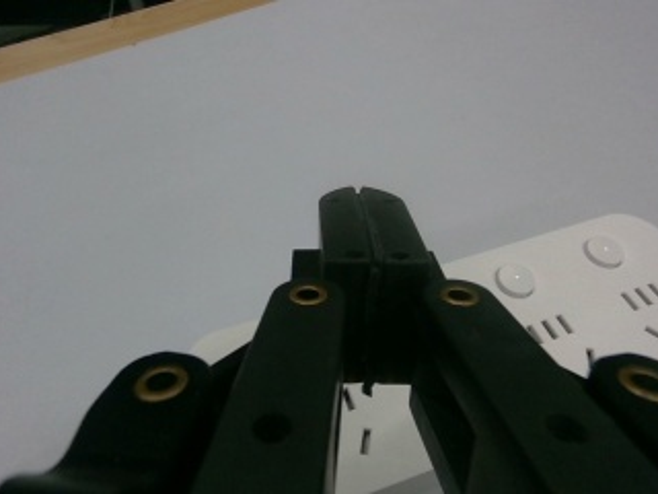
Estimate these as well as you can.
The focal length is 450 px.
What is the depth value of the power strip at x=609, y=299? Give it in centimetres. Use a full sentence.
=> The distance between the lens and the power strip at x=609, y=299 is 17.0 cm.
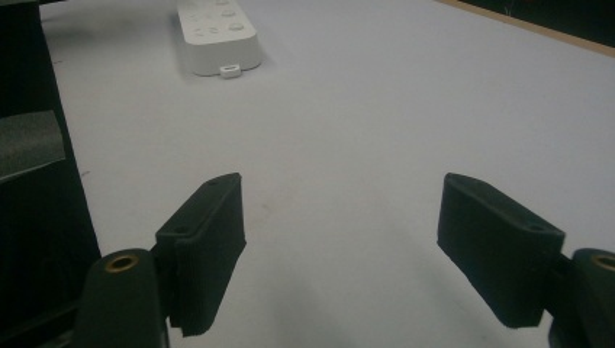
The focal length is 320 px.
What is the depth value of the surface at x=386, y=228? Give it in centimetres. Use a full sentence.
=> The distance between the lens and the surface at x=386, y=228 is 17.7 cm.
